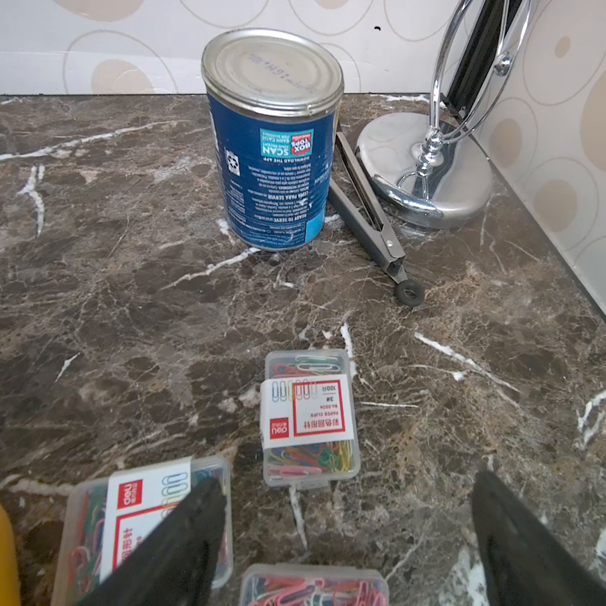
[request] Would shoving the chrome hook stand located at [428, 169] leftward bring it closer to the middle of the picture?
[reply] Yes
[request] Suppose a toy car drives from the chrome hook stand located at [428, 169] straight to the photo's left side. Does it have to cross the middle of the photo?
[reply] Yes
